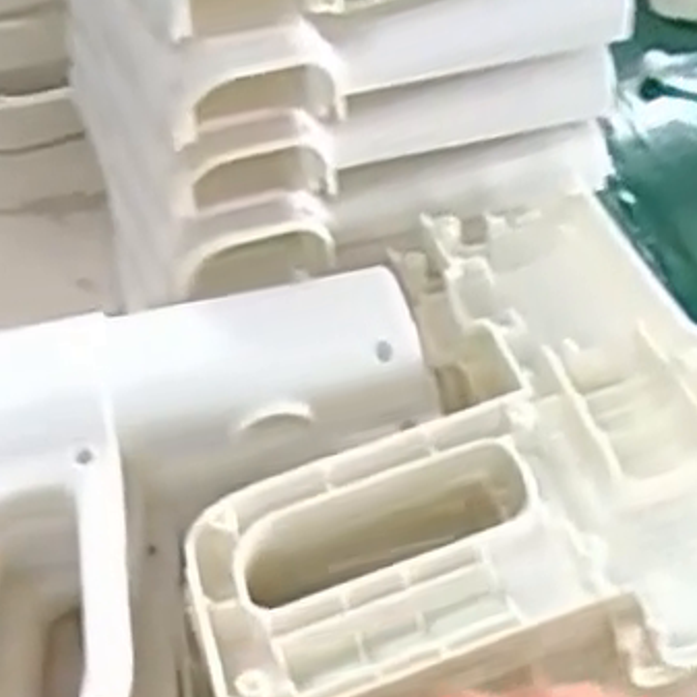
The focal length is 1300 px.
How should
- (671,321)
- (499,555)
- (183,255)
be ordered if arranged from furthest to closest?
1. (183,255)
2. (671,321)
3. (499,555)

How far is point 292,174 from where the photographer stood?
49.0cm

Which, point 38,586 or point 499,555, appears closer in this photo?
point 499,555

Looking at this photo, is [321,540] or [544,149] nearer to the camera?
[321,540]

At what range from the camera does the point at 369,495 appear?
40.4 centimetres

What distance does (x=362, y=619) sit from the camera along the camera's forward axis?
1.220 feet

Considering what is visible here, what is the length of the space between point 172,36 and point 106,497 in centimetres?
15.9

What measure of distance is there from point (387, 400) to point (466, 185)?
0.114 meters

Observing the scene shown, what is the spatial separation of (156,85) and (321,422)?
0.130 m

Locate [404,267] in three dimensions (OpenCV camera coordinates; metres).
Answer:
(0.022, -0.031, 0.523)

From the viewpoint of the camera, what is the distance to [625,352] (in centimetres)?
44.1

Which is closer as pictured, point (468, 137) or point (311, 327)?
point (311, 327)

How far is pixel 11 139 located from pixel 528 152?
0.286 metres

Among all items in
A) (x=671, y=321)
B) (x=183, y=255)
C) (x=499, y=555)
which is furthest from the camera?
(x=183, y=255)

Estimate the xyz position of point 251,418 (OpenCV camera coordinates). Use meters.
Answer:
(-0.033, 0.024, 0.439)

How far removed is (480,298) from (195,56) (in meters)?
0.131

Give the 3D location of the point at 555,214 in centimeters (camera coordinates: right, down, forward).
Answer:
(7.9, -5.0, 50.5)

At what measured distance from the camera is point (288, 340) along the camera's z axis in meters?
0.443

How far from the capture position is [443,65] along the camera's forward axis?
1.618 feet

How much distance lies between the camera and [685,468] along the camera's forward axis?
0.406 meters

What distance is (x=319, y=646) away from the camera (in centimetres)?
37.0

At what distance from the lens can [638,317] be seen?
0.445 m

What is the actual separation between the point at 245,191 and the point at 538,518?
17.8cm
